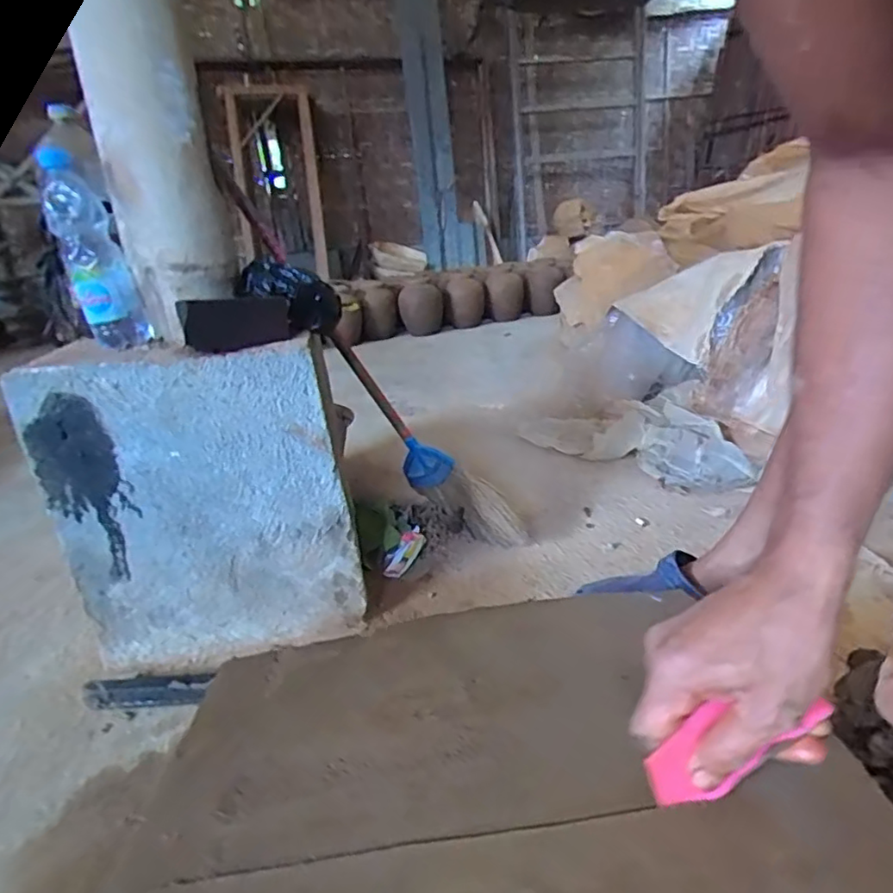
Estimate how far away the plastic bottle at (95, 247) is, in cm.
75.8
